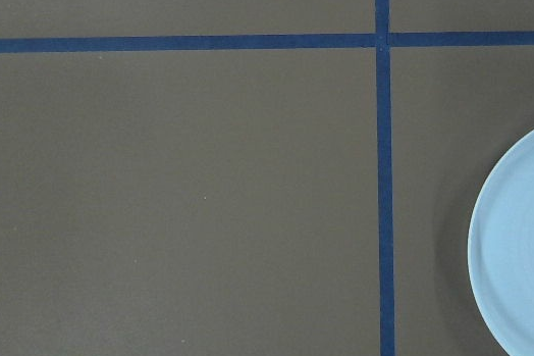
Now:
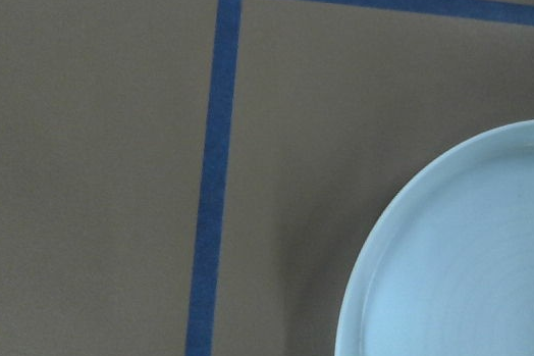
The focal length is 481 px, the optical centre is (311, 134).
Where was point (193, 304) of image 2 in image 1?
[380, 234]
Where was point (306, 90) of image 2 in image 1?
[434, 103]
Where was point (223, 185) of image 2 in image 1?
[390, 164]
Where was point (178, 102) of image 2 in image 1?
[359, 118]
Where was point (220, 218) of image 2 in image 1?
[391, 184]
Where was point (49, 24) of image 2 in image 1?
[281, 80]
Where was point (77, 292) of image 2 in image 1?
[317, 231]
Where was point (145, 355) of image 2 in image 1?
[357, 263]
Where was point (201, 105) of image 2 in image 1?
[372, 119]
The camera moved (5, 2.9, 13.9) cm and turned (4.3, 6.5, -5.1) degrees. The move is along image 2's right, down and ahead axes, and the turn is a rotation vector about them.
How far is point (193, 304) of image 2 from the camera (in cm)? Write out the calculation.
In image 1: (380, 234)
Lens distortion: small
With the camera's turn undone = (380, 234) rotated by (-4.3, -6.5, 5.1) degrees = (315, 275)
Disparity in x = 315 − 193 = 122 px
Pixels from centre = 315 − 311 = 4 px
Depth = (focal length × move right − pixels from centre × move ahead) / disparity = (481 × 5 − 4 × 13.9) / 122 = (2405 − 55.6) / 122 = 2349.4 / 122 = 19.3 cm
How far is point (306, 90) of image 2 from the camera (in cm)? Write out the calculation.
In image 1: (434, 103)
Lens distortion: small
With the camera's turn undone = (434, 103) rotated by (-4.3, -6.5, 5.1) degrees = (378, 148)
Disparity in x = 378 − 306 = 72 px
Pixels from centre = 378 − 311 = 67 px
Depth = (focal length × move right − pixels from centre × move ahead) / disparity = (481 × 5 − 67 × 13.9) / 72 = (2405 − 931.3) / 72 = 1473.7 / 72 = 20.5 cm
